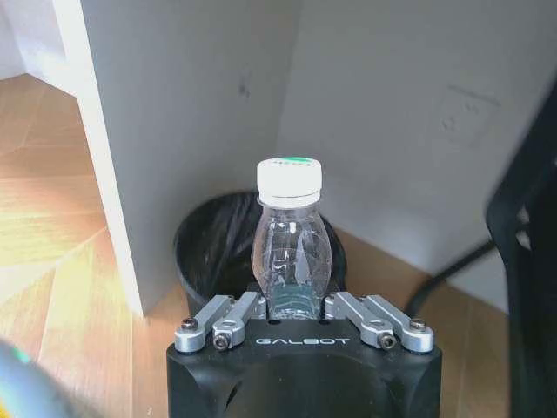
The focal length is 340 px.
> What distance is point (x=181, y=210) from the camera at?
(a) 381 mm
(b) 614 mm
(b) 614 mm
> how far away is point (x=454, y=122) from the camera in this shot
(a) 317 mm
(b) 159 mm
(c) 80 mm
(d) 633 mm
(d) 633 mm
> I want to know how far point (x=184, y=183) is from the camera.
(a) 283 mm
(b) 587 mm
(b) 587 mm
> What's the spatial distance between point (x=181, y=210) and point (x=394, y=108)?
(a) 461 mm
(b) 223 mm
(a) 461 mm
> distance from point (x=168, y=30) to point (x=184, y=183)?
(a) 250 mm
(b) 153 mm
(a) 250 mm
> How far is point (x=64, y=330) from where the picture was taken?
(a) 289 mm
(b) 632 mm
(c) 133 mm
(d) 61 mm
(b) 632 mm
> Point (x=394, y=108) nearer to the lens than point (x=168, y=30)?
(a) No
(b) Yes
(a) No
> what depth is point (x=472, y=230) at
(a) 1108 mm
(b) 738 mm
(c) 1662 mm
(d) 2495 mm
(b) 738 mm
